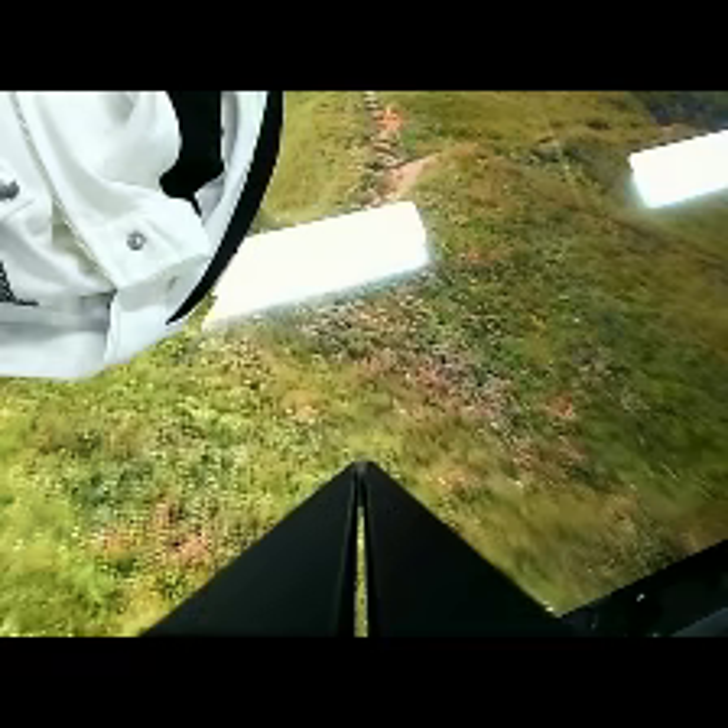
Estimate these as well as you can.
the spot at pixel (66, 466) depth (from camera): 46.0 centimetres
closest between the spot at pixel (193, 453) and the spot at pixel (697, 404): the spot at pixel (193, 453)
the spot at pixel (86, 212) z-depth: 45.7 centimetres
